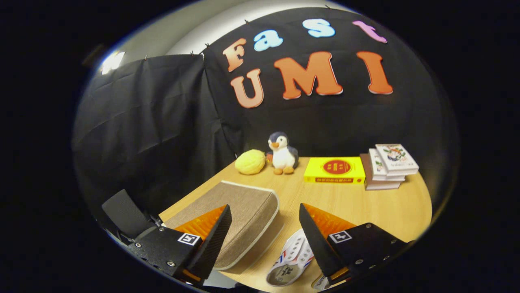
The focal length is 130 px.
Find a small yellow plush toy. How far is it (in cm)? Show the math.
Position in the image: (250, 162)
Edge pixels: (235, 161), (265, 161)
Size in the image = 265 - 235 = 30 px
True size ≈ 16.0 cm
Depth = focal length × true size / size in the image = 130 × 16.0 / 30 = 69.3 cm
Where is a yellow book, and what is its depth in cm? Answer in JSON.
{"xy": [331, 169], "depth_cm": 52.3}
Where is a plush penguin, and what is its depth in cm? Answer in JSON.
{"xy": [284, 151], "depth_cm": 63.8}
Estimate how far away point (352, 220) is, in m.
0.28
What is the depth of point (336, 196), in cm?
40.8
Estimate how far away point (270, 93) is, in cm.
81.3
